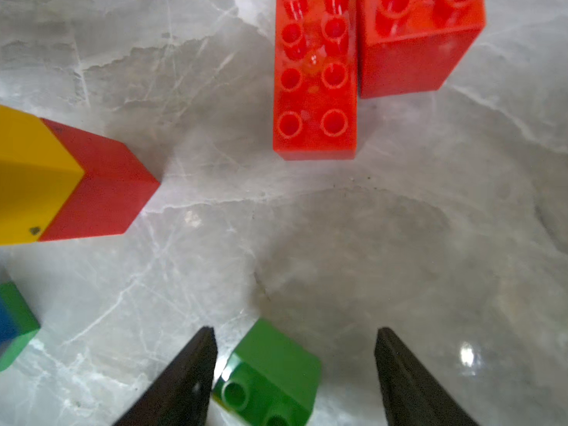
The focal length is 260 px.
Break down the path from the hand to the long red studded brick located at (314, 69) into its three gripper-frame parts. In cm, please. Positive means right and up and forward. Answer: [+0.6, +8.4, +4.4]
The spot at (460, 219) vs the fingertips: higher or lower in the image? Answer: higher
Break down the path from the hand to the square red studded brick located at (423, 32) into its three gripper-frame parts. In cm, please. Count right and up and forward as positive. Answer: [+3.5, +9.3, +2.2]
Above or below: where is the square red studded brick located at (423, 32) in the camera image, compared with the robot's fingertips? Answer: above
